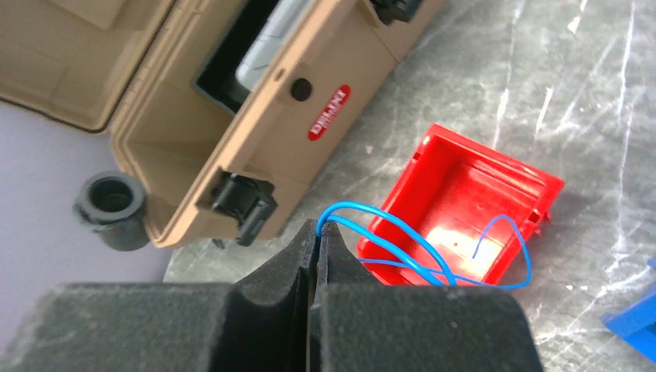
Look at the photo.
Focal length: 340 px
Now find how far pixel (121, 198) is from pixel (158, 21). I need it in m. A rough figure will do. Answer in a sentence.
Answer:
The real-world distance between pixel (158, 21) and pixel (121, 198) is approximately 0.25 metres.
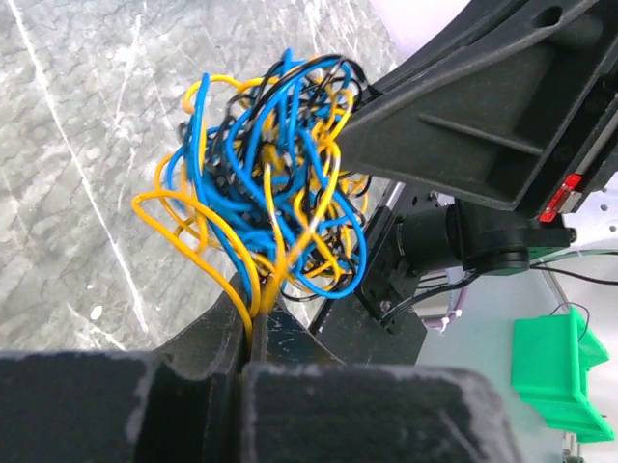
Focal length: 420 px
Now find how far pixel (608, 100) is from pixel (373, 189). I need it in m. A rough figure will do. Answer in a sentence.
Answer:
The real-world distance between pixel (373, 189) and pixel (608, 100) is approximately 0.31 metres.
